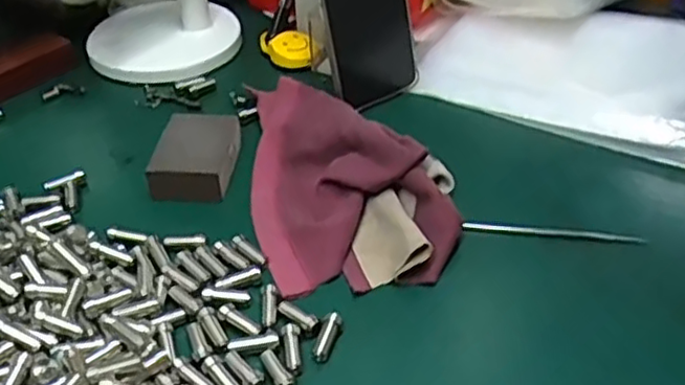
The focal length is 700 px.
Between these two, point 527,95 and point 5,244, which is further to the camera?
point 527,95

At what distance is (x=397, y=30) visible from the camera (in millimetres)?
558

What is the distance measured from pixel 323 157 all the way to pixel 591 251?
0.182 meters

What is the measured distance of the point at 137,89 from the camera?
0.578 meters

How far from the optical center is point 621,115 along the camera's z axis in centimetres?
51.7

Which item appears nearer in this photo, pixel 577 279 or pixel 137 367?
pixel 137 367

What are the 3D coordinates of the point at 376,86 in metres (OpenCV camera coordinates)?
(0.029, -0.091, 0.599)

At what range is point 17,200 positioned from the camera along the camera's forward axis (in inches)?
18.33

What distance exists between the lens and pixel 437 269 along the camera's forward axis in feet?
1.335

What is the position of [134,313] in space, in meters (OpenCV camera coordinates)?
(-0.112, 0.065, 0.379)

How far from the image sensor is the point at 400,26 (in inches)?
21.82

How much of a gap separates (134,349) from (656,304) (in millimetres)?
282

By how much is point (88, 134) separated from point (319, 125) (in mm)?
192

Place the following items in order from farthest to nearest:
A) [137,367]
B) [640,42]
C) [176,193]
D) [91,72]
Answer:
1. [91,72]
2. [640,42]
3. [176,193]
4. [137,367]

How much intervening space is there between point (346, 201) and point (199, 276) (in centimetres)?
10.2

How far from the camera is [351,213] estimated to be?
43.7cm

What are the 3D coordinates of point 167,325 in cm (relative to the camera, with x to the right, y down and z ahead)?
(-9.5, 7.2, 37.8)

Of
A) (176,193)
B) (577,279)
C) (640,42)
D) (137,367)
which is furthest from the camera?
(640,42)

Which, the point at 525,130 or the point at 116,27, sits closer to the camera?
the point at 525,130

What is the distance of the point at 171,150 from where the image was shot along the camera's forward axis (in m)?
0.469

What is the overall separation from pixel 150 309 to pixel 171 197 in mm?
111

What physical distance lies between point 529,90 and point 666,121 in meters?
0.106

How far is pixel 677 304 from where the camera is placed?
392mm
